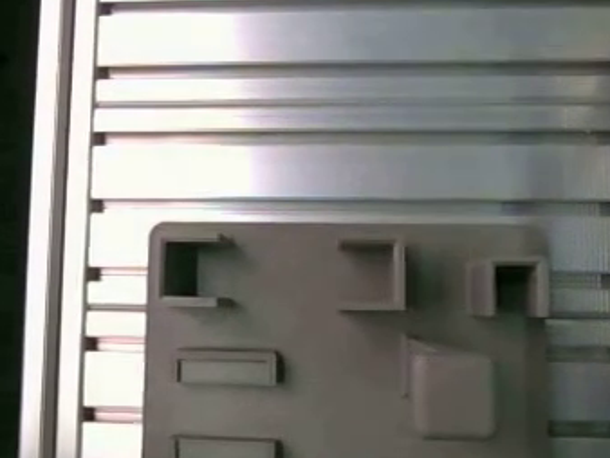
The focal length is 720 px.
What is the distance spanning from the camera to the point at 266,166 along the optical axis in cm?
40.6

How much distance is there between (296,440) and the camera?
384 millimetres

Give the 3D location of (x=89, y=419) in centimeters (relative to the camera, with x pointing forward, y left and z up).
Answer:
(40.0, 12.2, -10.8)

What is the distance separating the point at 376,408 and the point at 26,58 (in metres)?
1.10

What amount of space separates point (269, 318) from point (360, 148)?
0.350 feet

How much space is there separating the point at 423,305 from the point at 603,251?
101mm

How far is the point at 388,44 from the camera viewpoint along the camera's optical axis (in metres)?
0.41

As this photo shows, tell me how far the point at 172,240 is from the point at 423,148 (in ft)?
0.48

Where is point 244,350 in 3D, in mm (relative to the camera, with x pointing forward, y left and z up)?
(385, 33, -66)

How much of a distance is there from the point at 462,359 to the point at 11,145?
116.6cm

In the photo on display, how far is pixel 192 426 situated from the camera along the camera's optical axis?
383mm

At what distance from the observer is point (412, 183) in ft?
1.31

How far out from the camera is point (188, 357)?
15.08 inches

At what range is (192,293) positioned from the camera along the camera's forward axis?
0.39 m

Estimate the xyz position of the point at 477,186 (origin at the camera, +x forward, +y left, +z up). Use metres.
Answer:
(0.397, -0.094, 0.023)

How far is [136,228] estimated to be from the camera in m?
0.41

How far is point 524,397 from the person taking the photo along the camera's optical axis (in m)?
0.38

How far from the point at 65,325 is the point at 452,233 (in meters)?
0.22
